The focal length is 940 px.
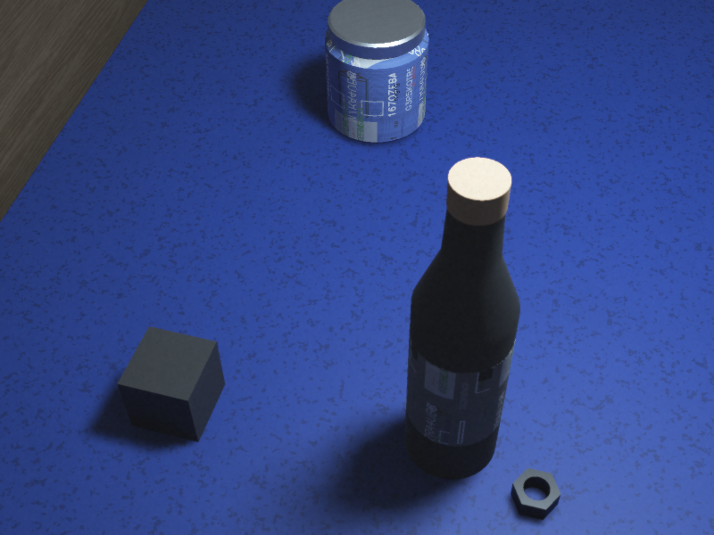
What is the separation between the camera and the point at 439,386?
52.6cm

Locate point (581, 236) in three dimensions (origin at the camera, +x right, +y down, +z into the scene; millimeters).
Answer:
(177, -24, 740)

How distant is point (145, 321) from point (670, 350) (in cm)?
37.8

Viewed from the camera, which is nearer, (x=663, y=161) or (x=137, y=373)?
(x=137, y=373)

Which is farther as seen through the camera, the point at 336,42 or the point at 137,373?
the point at 336,42

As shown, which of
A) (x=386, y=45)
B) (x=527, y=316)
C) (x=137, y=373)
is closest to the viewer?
(x=137, y=373)

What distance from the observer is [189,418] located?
0.598 metres

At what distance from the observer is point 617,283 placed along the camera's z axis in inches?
27.79

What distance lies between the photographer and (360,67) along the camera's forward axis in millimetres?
756

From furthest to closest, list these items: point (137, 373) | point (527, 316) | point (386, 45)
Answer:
point (386, 45) → point (527, 316) → point (137, 373)

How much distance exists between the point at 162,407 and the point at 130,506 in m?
0.064

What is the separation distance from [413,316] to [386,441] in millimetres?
138

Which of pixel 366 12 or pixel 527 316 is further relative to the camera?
pixel 366 12

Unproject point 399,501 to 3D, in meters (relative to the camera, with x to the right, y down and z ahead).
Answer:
(0.027, 0.147, 0.587)

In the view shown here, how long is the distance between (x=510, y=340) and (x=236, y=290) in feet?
0.869

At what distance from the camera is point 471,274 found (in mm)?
473

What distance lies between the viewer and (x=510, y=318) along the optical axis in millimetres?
498

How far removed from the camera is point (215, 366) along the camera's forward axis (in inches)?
24.43

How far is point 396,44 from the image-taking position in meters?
0.745

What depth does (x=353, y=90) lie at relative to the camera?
0.775 meters

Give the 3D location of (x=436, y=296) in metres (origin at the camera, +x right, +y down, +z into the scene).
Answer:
(0.042, 0.015, 0.489)

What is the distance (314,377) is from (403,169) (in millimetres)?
226

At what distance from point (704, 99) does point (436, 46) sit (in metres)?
0.254
